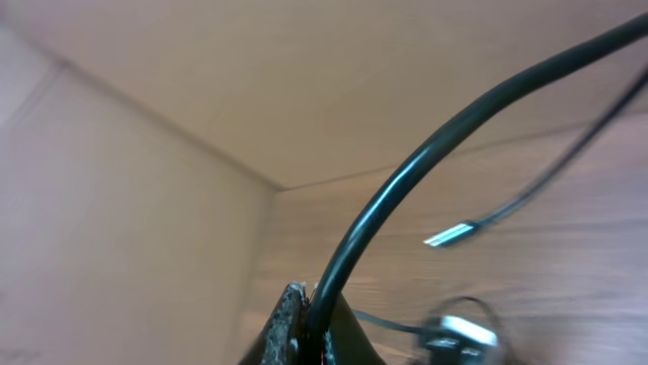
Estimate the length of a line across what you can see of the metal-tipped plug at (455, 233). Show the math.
True size ≈ 9.5 cm
Endpoints: (430, 245), (478, 224)
Apparent size = √((478 - 430)² + (245 - 224)²) = 52 px
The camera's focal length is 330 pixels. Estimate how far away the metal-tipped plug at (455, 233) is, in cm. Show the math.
Distance from the camera = focal length · true size / apparent size = 330 · 9.5 / 52 = 60.3 cm
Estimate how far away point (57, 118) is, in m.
0.752
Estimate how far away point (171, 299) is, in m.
0.852
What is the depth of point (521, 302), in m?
0.475
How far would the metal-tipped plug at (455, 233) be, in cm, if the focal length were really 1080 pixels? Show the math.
Distance from the camera = focal length · true size / apparent size = 1080 · 9.5 / 52 = 197.3 cm
